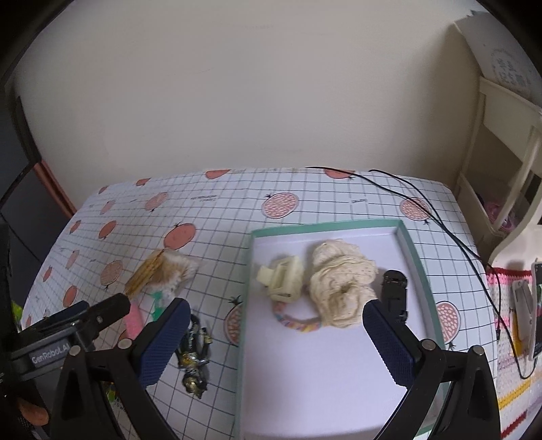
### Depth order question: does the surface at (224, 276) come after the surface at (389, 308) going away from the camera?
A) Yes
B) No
A

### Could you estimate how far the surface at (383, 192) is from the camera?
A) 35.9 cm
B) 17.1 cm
A

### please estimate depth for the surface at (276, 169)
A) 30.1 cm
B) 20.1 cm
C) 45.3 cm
C

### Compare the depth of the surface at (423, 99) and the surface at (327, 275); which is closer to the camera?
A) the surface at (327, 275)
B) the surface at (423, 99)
A

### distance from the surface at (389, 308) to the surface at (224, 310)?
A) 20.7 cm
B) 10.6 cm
A

